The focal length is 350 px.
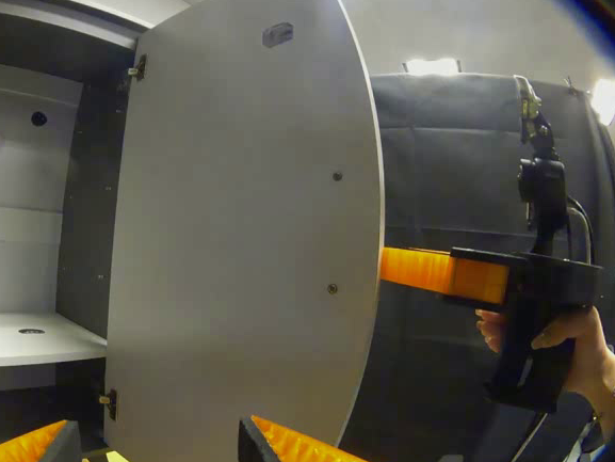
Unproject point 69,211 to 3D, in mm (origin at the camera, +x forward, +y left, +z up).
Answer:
(538, 448, 52)

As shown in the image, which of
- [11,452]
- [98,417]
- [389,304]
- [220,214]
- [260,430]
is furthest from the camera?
[389,304]

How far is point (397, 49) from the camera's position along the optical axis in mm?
1399

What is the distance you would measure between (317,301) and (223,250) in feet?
0.374

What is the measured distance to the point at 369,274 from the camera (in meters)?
0.264

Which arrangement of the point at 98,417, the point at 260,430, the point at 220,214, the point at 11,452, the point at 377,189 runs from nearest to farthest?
1. the point at 11,452
2. the point at 260,430
3. the point at 377,189
4. the point at 220,214
5. the point at 98,417

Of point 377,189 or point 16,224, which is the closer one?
point 377,189

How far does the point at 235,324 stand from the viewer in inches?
12.17

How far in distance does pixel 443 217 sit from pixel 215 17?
1.000 m

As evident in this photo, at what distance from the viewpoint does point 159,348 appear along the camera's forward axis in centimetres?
34.8

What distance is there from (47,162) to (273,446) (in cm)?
71.3

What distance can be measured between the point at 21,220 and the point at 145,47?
44.2cm

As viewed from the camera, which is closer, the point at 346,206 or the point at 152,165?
the point at 346,206

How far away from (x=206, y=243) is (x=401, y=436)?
1124 millimetres

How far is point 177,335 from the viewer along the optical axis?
0.338 metres

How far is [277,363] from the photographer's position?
0.283 metres

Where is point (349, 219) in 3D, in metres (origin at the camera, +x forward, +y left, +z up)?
(0.280, -0.035, 0.011)

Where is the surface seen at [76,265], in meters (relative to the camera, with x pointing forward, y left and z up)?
(0.495, 0.401, -0.065)

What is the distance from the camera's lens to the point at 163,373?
0.339 metres

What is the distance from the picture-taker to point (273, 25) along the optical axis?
337 mm

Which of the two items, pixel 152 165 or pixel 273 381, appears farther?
pixel 152 165

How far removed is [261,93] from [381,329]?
34.18 inches

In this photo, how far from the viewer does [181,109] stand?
38.6 cm
